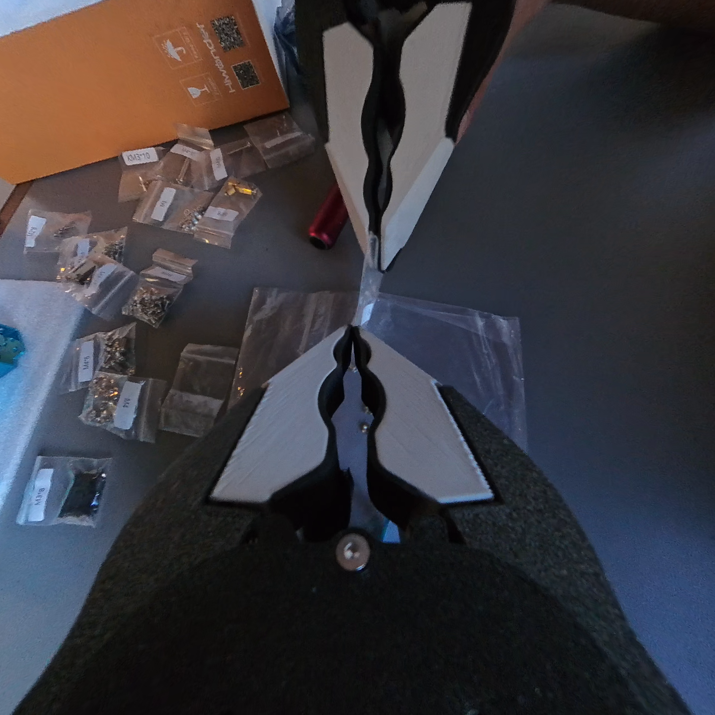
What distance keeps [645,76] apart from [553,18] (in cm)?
9.1

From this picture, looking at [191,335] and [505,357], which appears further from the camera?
[191,335]

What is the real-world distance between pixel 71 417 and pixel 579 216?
0.36 meters

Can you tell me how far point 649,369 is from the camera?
15.8cm

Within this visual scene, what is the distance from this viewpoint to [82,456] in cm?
19.7

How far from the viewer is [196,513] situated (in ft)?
0.20

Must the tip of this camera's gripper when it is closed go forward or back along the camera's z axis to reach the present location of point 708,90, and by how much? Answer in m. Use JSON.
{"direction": "forward", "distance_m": 0.048}

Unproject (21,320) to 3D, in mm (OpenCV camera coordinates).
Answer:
(-264, -29, 235)

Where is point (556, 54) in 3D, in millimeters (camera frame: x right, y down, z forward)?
(152, -232, 230)

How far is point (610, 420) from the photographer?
154 millimetres

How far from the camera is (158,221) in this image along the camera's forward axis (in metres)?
0.24

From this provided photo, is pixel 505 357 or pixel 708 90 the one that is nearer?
pixel 505 357

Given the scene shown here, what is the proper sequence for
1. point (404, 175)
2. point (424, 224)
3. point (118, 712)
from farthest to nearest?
point (424, 224) → point (404, 175) → point (118, 712)

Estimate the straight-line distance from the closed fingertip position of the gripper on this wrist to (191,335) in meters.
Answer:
0.13

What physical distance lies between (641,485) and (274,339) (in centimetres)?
21.1

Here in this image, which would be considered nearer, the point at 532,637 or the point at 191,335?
the point at 532,637

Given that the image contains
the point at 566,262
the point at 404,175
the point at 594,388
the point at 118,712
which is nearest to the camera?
the point at 118,712

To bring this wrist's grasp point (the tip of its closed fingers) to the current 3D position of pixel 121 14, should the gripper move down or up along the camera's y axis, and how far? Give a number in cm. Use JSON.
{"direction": "up", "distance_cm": 20.8}

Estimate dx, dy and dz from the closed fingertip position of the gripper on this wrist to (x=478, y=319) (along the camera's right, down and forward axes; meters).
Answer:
(0.072, -0.008, 0.027)

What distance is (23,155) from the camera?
268 millimetres

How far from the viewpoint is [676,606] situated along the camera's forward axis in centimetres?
13.0

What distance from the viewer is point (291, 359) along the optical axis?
19.2 centimetres

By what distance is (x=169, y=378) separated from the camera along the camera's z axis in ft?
0.67

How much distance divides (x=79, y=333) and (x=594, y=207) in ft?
1.21

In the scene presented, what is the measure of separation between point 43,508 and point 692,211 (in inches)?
17.09

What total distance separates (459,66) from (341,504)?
203 mm

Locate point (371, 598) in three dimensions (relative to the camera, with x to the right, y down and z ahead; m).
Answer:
(0.002, 0.037, 0.046)
